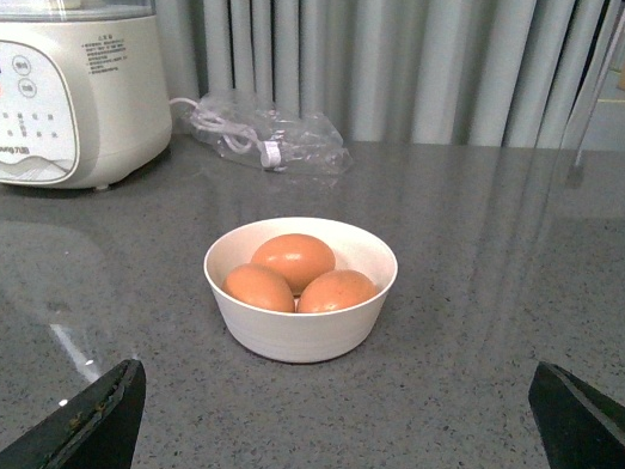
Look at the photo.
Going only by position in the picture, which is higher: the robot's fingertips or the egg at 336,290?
The egg at 336,290.

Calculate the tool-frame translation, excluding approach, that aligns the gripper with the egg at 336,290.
1.7 centimetres right, then 7.6 centimetres down.

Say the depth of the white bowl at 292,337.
26.1 centimetres.

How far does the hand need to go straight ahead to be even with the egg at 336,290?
15.2 centimetres.

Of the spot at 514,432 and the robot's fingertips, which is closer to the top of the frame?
The robot's fingertips.

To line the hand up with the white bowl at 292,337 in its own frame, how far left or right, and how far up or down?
0.8 centimetres left, then 9.3 centimetres down.

